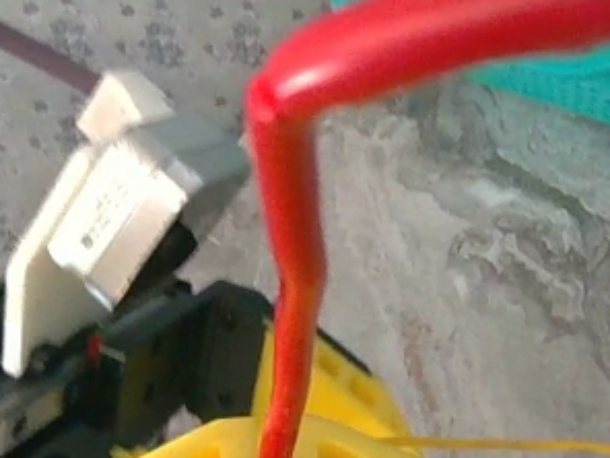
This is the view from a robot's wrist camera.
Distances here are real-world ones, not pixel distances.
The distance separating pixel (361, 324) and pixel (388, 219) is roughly 7.9 centimeters.
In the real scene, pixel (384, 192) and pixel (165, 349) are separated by 35.0 centimeters, point to point.
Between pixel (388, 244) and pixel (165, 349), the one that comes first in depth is pixel (165, 349).
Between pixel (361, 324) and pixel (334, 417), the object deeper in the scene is pixel (361, 324).
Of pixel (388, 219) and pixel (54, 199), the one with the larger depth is pixel (388, 219).
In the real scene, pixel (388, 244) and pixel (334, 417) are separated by 29.0 centimeters, point to point.
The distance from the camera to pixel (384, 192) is 56.3 centimeters.
